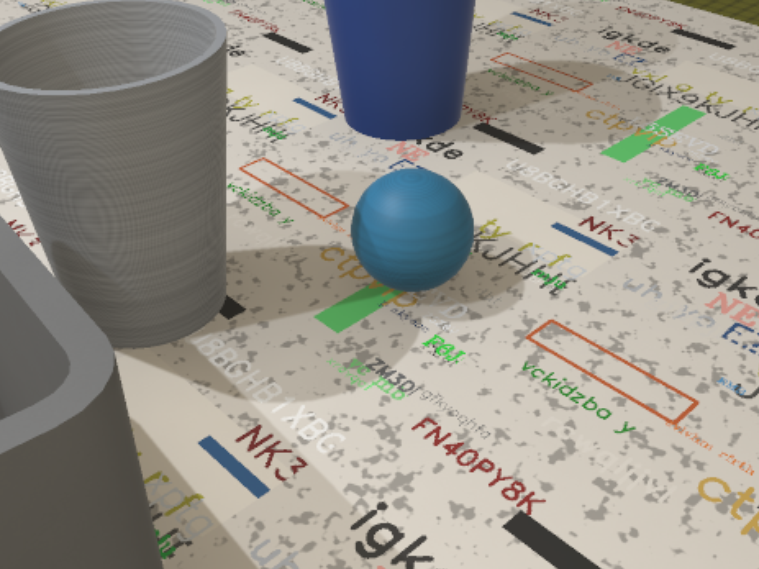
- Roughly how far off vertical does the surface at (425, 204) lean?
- approximately 55°
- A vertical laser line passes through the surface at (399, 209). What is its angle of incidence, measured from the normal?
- approximately 39°
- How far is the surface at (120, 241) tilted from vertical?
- approximately 7°
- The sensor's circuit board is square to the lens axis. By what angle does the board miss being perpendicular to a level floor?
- approximately 36°
